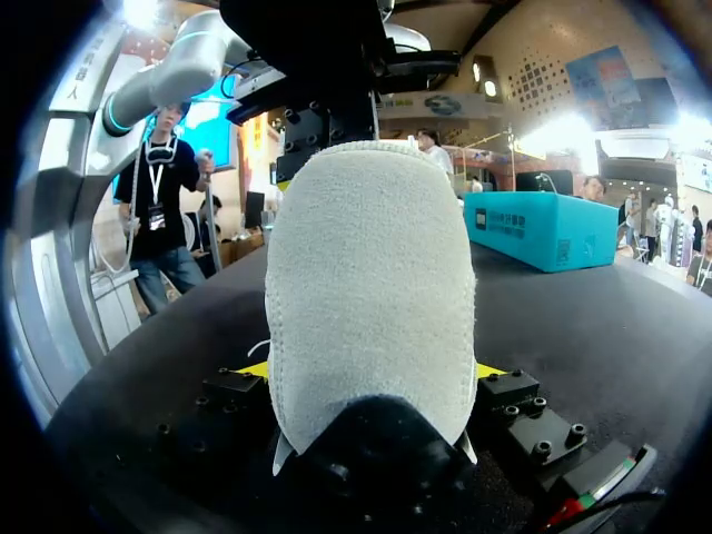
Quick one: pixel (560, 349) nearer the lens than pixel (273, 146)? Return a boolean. True
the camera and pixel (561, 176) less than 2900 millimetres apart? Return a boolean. False
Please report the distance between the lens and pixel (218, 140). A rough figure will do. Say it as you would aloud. One thousand five millimetres
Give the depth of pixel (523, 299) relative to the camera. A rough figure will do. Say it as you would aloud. Two hundred forty-nine millimetres
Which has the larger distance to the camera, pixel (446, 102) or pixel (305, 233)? Pixel (446, 102)
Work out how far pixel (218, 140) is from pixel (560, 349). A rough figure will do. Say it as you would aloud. One thousand six hundred twenty-one millimetres
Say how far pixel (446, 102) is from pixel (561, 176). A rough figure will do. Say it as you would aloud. Three thousand five hundred sixty-five millimetres
